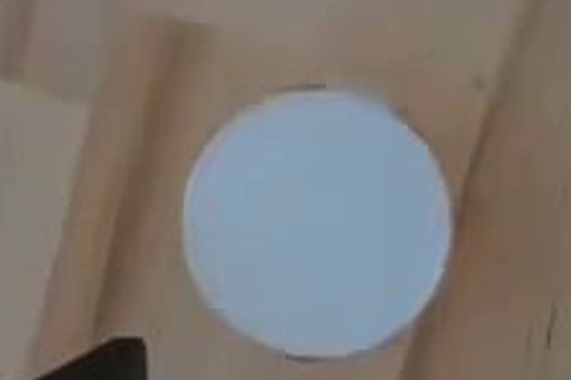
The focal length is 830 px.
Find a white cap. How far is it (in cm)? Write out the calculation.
Location: (314, 207)
Opposite edges: (184, 221), (449, 221)
Size in pixels = 449 - 184 = 265 px
True size ≈ 4.4 cm
Distance = focal length · true size / size in pixels = 830 · 4.4 / 265 = 13.8 cm
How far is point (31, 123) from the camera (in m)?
0.21
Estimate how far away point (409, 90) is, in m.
0.20
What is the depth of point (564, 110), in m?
0.20
